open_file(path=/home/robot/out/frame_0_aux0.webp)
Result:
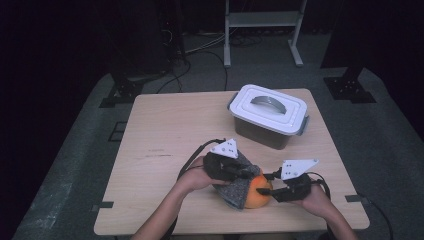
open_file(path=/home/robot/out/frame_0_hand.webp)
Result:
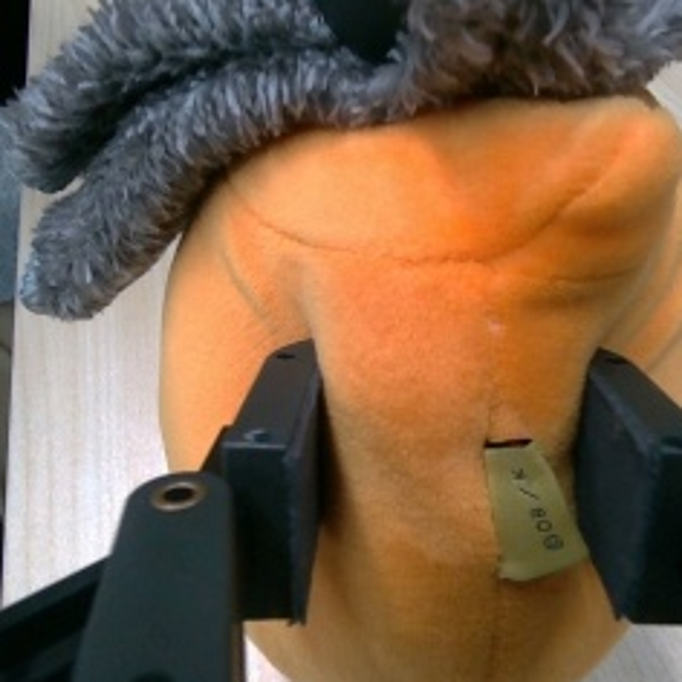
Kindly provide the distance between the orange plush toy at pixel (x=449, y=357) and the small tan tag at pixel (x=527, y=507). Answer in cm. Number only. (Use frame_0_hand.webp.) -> 2.2
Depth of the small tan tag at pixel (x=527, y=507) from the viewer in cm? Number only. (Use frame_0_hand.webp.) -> 8.0
